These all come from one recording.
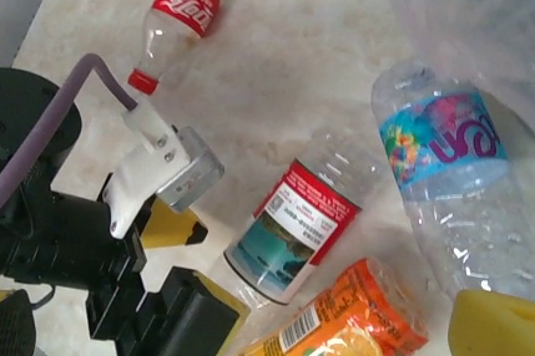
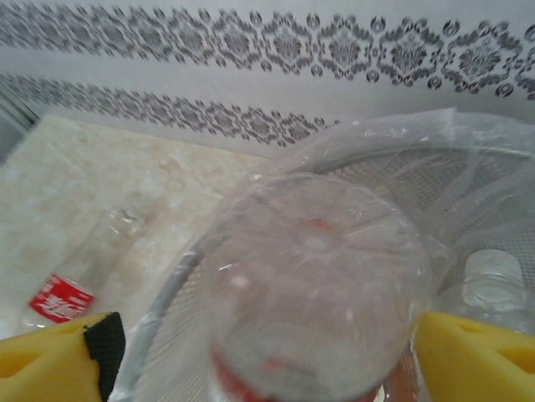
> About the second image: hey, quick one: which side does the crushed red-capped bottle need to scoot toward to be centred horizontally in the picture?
Right
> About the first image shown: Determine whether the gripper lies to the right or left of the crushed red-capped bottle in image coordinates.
Right
